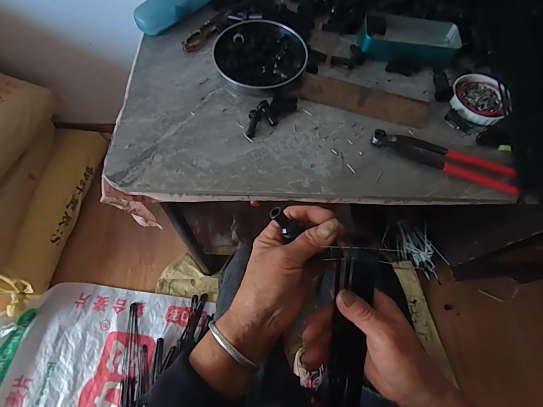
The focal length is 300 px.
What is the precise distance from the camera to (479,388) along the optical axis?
1009mm

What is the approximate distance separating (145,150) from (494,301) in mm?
1305

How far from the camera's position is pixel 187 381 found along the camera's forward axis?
240 millimetres

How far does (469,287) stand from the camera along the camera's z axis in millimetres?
1144

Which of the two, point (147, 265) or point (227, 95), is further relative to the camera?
point (147, 265)

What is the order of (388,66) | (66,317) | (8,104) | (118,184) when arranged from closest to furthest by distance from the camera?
(118,184), (388,66), (8,104), (66,317)

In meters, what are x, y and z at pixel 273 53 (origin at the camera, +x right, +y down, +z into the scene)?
(0.003, -0.236, 0.480)

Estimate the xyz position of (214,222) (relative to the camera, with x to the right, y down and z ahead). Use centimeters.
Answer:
(-22.2, 7.3, 118.2)

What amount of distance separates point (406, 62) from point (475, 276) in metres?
1.004

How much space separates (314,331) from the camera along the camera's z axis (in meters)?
0.287

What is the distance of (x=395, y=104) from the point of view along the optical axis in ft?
1.440

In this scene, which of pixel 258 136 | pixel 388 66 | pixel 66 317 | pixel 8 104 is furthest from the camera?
pixel 66 317

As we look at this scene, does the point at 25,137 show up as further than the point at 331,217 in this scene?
Yes

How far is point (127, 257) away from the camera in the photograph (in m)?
1.122

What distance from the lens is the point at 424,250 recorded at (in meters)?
1.102

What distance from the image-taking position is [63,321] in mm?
1011

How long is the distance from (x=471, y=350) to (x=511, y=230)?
20.05 inches

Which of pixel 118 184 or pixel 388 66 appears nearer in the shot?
pixel 118 184

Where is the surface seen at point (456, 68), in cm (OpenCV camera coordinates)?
(30.2, -22.2, 50.0)

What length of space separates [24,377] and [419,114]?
4.243 feet

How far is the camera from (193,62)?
0.492m

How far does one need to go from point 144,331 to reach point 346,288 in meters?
0.924

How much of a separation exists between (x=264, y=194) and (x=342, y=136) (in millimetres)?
144
